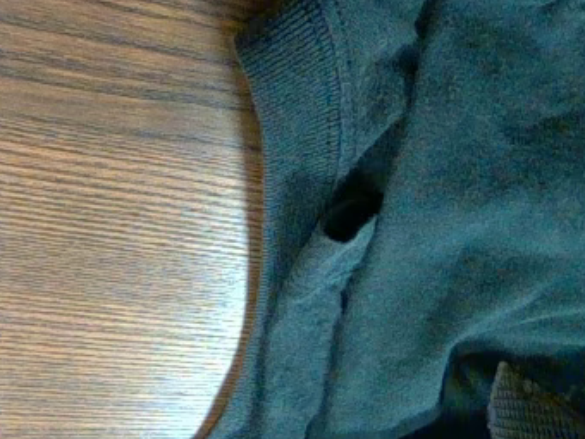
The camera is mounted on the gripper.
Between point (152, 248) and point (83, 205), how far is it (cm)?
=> 2.3 centimetres or so.
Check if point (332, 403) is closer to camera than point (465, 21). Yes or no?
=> No.
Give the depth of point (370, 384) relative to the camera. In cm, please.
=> 19.3 centimetres, roughly.
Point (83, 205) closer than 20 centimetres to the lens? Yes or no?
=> Yes.
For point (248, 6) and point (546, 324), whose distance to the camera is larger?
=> It's point (546, 324).
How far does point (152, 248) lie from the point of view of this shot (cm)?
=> It's about 15.1 centimetres away.
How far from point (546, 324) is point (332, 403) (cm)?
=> roughly 7.9 centimetres
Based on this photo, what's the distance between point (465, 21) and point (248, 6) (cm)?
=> Around 5.5 centimetres, point to point.
